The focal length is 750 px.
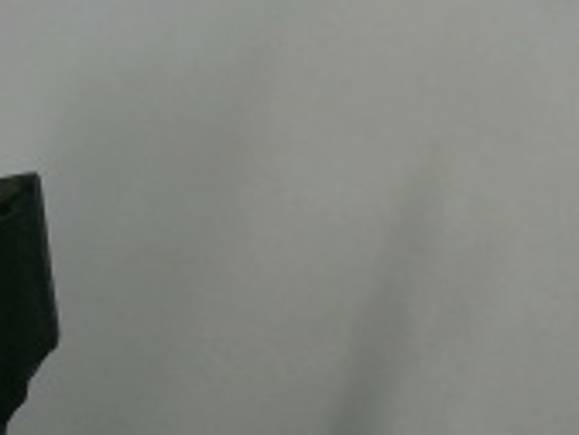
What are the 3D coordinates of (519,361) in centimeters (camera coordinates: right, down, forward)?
(6.8, 4.3, 21.8)

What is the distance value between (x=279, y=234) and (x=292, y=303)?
0.022 meters

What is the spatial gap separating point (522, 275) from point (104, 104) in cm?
14.7

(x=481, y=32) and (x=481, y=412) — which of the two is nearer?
(x=481, y=412)

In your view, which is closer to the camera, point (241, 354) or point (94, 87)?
point (241, 354)

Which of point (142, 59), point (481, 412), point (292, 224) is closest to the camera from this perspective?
point (481, 412)

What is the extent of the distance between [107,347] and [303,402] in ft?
0.197

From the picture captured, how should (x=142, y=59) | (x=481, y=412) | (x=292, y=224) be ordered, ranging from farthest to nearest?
(x=142, y=59), (x=292, y=224), (x=481, y=412)

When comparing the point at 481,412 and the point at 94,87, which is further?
the point at 94,87

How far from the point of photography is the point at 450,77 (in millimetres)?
249

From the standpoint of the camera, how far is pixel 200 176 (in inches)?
9.56

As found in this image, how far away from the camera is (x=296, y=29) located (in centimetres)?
25.9

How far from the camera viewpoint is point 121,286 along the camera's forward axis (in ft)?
0.762

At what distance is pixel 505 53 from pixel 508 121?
27 millimetres

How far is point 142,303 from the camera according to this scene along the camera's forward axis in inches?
9.07

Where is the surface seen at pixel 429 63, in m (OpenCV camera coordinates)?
(0.049, -0.053, 0.251)

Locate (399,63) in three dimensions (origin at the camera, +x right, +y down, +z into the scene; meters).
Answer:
(0.038, -0.053, 0.252)

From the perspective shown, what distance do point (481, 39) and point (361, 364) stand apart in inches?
4.72

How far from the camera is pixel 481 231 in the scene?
231 millimetres

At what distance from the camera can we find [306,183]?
0.787ft

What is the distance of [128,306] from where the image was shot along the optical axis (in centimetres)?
23.0

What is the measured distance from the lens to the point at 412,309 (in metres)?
0.224
